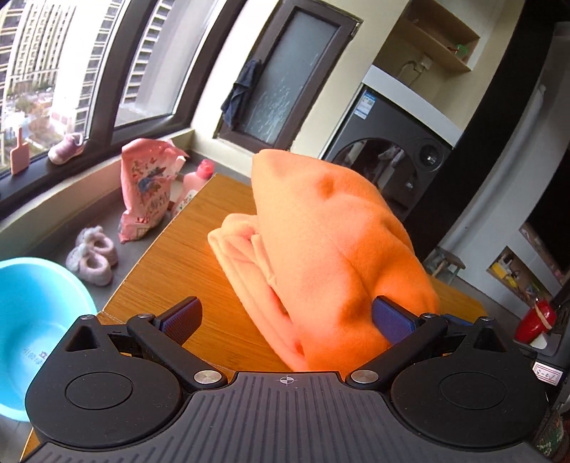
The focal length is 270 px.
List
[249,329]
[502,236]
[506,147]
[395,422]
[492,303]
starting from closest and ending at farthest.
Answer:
1. [395,422]
2. [249,329]
3. [506,147]
4. [502,236]
5. [492,303]

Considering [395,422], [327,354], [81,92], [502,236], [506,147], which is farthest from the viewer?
[502,236]

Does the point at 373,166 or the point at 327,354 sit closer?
the point at 327,354

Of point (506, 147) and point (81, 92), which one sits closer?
point (81, 92)

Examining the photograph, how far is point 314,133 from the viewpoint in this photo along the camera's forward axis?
1.38 m

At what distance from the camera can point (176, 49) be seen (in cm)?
113.0

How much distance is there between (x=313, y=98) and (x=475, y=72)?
1199 millimetres

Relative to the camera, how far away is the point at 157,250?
0.658 ft

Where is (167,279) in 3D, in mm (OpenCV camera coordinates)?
(-87, 33, 183)

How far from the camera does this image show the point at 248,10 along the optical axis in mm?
1033

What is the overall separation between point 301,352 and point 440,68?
7.779ft

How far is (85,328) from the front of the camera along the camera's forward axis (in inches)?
2.92

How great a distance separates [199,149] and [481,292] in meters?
2.88

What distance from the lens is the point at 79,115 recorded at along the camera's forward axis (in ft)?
2.12

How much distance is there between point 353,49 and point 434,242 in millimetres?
1268

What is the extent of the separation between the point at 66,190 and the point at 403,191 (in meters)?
1.55

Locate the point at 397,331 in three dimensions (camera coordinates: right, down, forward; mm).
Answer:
(52, 44, 110)

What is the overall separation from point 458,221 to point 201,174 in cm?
192.2

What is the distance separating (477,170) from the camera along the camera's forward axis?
1.27 metres

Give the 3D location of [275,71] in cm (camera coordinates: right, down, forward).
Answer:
(-5.0, -88.7, 124.7)

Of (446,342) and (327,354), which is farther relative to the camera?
(327,354)

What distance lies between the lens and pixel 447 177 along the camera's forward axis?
1.32 metres

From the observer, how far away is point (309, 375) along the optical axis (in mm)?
62
